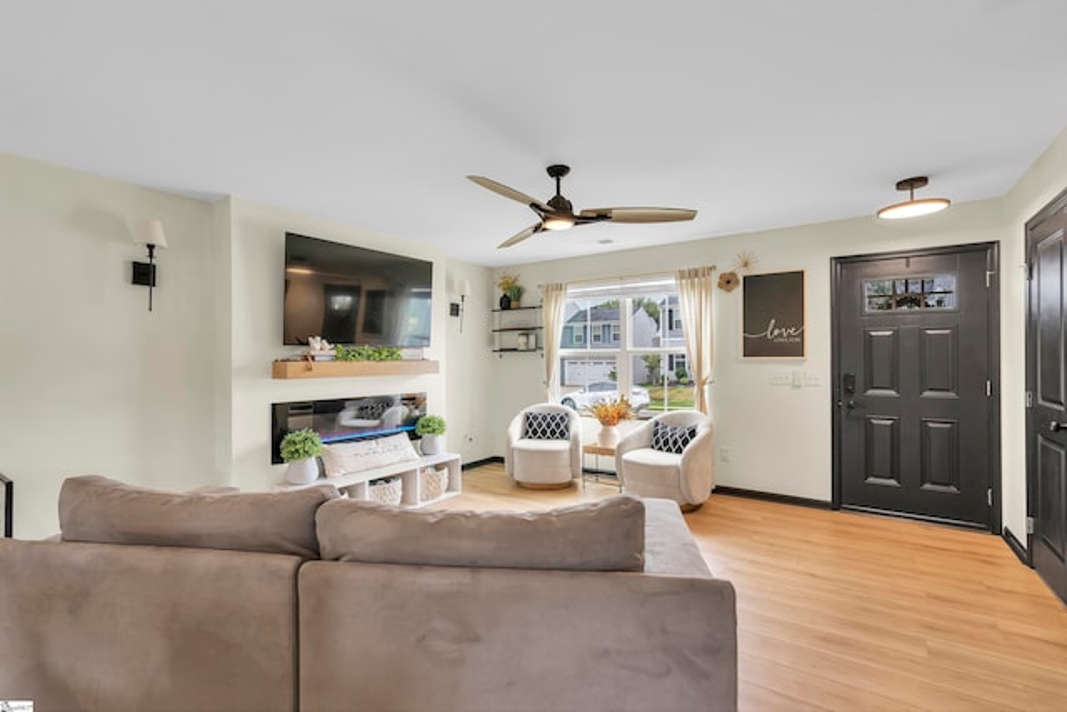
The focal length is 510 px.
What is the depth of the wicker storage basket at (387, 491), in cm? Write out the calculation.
Edges: (368, 491), (402, 491)
True size ≈ 28.3 cm
Size in the image = 402 − 368 = 34 px
Distance = focal length × true size / size in the image = 510 × 28.3 / 34 = 424.5 cm
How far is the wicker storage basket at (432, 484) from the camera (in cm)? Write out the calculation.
Edges: (434, 467), (434, 500)
True size ≈ 30.3 cm
Size in the image = 500 − 467 = 33 px
Distance = focal length × true size / size in the image = 510 × 30.3 / 33 = 468.3 cm
